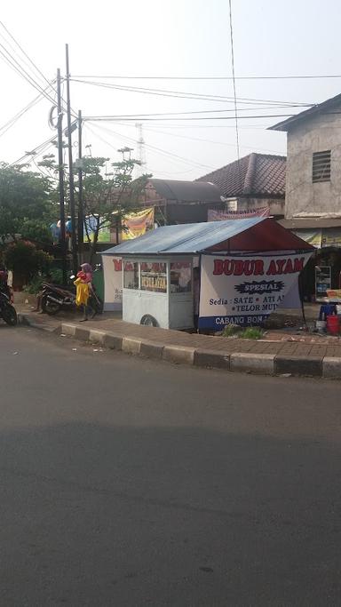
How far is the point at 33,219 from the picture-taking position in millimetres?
19359

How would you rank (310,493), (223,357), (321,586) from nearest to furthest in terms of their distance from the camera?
(321,586) → (310,493) → (223,357)

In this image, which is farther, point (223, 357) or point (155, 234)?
point (155, 234)

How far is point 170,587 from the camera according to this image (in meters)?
2.69

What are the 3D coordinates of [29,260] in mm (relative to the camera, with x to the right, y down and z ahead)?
(-4575, -1385, 18578)

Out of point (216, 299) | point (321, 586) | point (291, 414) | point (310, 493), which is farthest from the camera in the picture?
point (216, 299)

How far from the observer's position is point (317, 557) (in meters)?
2.94

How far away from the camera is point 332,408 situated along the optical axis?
5.85 meters

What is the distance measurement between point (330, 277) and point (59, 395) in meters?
11.7

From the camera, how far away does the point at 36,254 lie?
1861cm

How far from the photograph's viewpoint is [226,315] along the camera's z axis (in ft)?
34.4

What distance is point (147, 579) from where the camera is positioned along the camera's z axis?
9.01 ft

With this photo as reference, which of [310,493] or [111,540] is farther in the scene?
[310,493]

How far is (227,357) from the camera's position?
7949 mm

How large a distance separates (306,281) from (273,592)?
49.6 ft

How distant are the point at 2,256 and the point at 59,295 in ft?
16.2

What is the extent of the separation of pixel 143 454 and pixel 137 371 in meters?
3.49

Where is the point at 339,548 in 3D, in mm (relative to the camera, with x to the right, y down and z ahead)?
(895, 1297, 3025)

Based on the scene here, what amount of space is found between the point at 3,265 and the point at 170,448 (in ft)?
50.8

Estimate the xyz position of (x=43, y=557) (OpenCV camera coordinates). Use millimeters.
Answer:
(-652, 1308, 2943)

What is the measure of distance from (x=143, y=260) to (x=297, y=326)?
10.8 feet

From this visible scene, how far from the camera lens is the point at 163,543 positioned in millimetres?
3088
